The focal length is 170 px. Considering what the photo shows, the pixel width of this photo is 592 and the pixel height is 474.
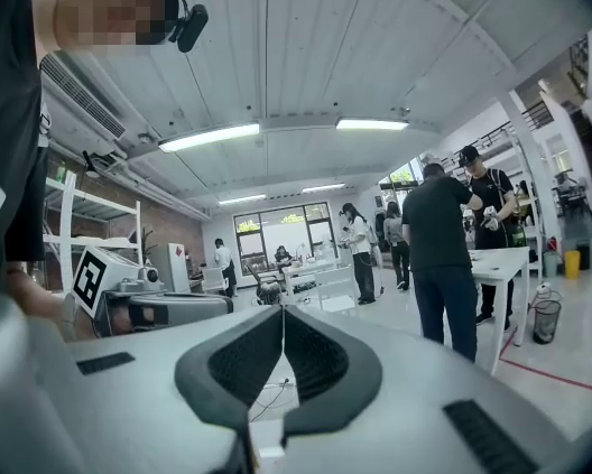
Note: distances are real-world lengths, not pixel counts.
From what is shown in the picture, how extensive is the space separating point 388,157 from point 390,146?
0.658 metres

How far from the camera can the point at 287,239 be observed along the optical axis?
4828mm

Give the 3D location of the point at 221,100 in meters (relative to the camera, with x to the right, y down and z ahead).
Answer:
(-0.853, -1.582, 1.517)

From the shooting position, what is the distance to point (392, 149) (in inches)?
135.11

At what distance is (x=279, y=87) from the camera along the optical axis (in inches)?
60.44

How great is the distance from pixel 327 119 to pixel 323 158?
4.670 feet

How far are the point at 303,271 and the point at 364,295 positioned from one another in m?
1.069

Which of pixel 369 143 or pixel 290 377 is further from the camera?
pixel 369 143

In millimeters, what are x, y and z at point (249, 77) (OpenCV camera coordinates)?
(-471, -1665, 1320)

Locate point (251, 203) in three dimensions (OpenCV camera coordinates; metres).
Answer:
(-1.260, -0.956, 4.676)

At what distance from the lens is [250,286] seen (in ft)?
17.325

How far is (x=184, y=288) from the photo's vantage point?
2640mm

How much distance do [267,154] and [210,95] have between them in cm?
158.6

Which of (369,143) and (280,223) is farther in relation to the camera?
(280,223)

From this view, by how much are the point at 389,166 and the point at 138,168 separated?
229.17 inches

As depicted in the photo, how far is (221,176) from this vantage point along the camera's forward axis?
337.8 cm

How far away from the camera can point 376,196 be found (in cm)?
515.9

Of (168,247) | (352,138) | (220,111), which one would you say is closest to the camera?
(220,111)

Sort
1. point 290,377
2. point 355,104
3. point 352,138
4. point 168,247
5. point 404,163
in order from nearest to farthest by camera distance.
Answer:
point 290,377 < point 355,104 < point 168,247 < point 352,138 < point 404,163

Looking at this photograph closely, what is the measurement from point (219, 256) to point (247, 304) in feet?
4.538

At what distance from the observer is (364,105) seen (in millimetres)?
1967

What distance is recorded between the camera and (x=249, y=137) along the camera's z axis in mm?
2340

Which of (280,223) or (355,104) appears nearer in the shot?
(355,104)
